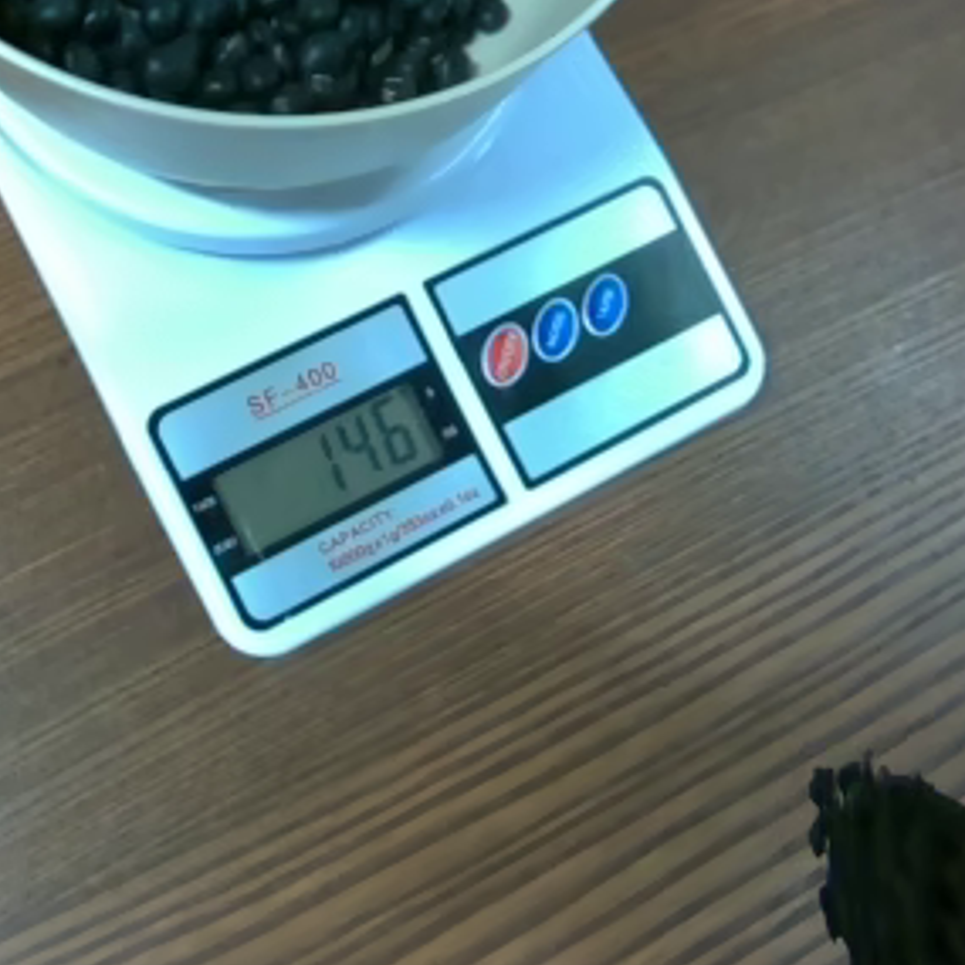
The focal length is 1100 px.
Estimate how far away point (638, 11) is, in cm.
31.1
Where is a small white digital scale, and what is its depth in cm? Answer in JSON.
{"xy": [380, 394], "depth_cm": 25.7}
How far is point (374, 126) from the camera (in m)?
0.18
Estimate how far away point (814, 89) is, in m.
0.31
